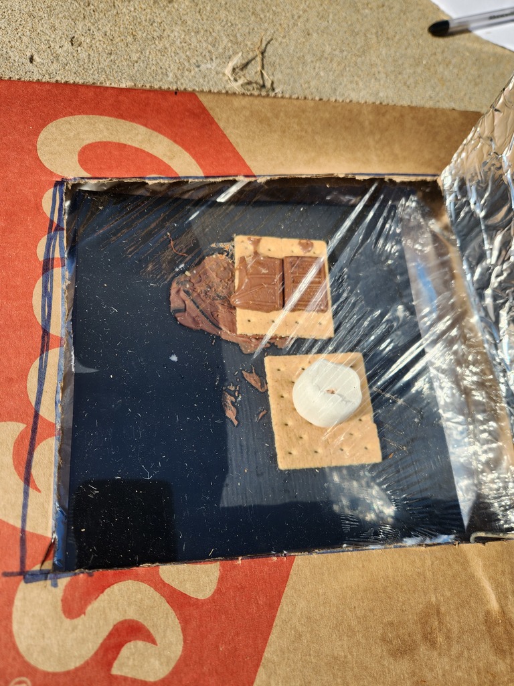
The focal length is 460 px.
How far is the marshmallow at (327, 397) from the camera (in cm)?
25.2
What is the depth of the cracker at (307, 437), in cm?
26.6
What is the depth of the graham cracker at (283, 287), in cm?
28.5
